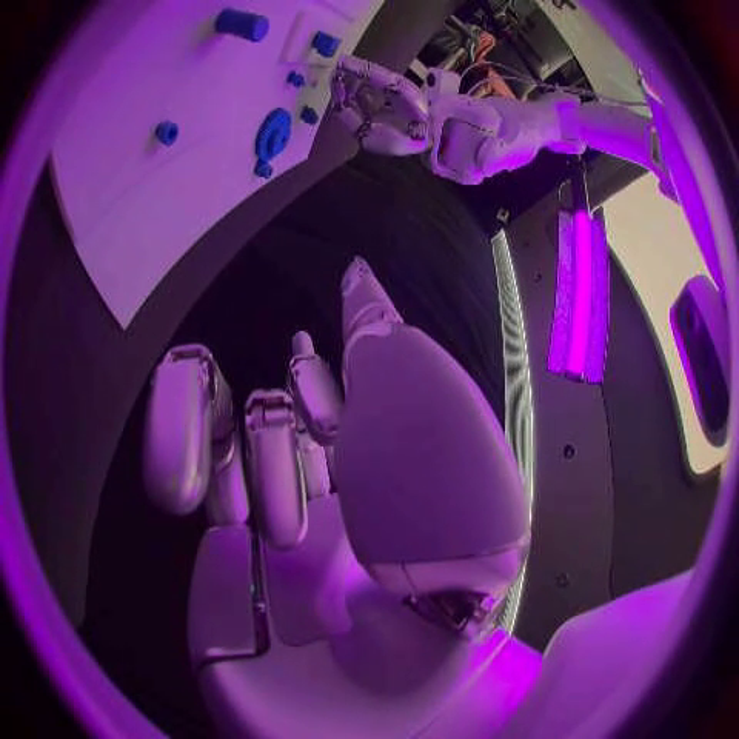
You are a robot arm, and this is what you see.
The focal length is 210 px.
- Need to know the nearer one: pixel (200, 280) or pixel (214, 202). Return JSON.
- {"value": "pixel (214, 202)"}
- Camera-wise, pixel (191, 293) or pixel (231, 180), which is closer? Return JSON.
- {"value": "pixel (231, 180)"}
- i need the depth for pixel (214, 237)
Answer in centimetres. Return JSON.
- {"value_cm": 22.3}
- Camera-to-pixel (319, 173) range? Answer in centimetres. Return JSON.
- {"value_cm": 44.9}
- Camera-to-pixel (293, 165) range? Answer in centimetres. Return JSON.
- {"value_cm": 29.8}
- Let me check the distance from pixel (200, 280) to pixel (231, 180). Answer in centimetres. Return JSON.
- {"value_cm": 13.3}
